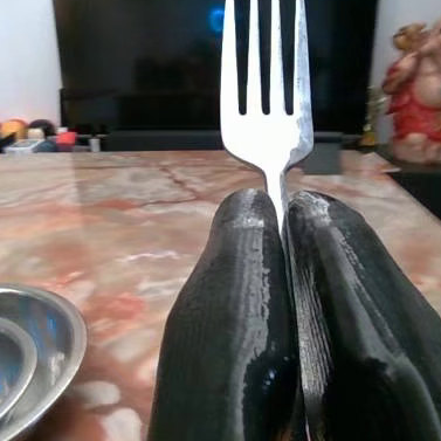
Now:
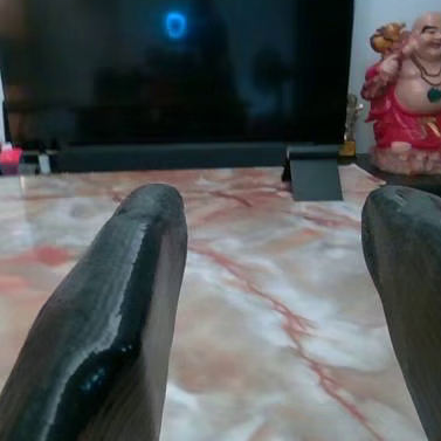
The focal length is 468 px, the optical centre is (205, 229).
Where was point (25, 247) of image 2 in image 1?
[99, 199]
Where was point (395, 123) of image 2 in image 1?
[413, 116]
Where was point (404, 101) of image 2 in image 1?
[421, 96]
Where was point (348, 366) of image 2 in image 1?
hidden
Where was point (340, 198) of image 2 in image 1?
[340, 174]
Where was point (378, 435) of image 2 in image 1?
hidden
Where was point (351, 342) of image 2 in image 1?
hidden
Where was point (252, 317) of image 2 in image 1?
hidden
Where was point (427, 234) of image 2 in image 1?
on the gripper
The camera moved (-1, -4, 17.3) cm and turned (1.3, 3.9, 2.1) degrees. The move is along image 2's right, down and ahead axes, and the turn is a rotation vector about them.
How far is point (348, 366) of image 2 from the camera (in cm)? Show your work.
Match in image 1: hidden, so can't triangulate
Estimated depth ≈ 27.5 cm
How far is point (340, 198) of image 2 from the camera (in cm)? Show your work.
Match in image 1: (340, 174)
Lens distortion: small
Corrected for the turn = (340, 174) rotated by (-1.3, -3.9, -2.1) degrees = (304, 181)
Shift in x = 304 − 340 = -36 px
Pixels from centre = 304 − 205 = 99 px
Depth = (focal length × move right − pixels from centre × move ahead) / shift = (468 × (-1) − 99 × 17.3) / (-36) = (-468 − 1712.7) / (-36) = -2180.7 / (-36) = 60.6 cm
